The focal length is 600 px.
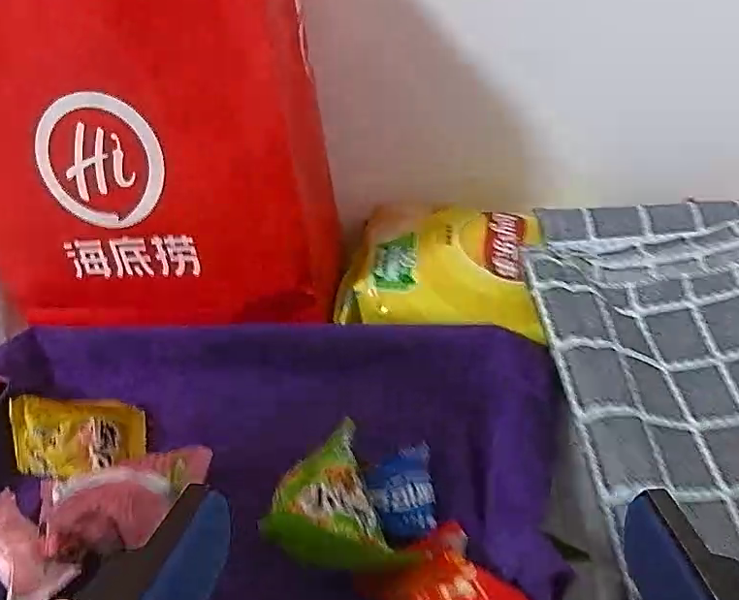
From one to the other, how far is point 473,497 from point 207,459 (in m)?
0.139

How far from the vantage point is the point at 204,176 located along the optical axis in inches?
11.75

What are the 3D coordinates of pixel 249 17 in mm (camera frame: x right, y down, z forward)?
(-55, -124, 240)

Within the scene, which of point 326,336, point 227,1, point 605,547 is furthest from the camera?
point 326,336

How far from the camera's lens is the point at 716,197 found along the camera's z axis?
16.22 inches

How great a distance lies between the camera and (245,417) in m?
0.341

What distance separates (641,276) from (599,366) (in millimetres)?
100

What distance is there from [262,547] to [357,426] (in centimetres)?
8.7

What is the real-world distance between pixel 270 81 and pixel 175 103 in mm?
51

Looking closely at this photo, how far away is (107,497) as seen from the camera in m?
0.245

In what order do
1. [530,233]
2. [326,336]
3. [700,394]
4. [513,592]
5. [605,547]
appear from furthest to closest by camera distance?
[530,233]
[326,336]
[700,394]
[605,547]
[513,592]

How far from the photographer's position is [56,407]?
0.291m

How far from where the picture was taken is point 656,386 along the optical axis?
28.6 cm

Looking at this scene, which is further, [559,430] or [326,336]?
[326,336]

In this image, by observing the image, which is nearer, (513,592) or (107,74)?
(513,592)

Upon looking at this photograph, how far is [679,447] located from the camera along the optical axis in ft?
0.841

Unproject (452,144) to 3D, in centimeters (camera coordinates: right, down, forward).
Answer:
(5.6, -10.8, 40.4)

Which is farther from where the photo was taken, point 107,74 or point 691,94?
point 691,94

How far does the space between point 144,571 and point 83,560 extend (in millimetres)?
216

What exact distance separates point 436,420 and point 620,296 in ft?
0.437

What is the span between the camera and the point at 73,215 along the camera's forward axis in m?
0.323

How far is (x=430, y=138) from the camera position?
40.2 cm

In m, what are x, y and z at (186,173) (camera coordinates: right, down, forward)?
(-0.096, -0.066, 0.298)
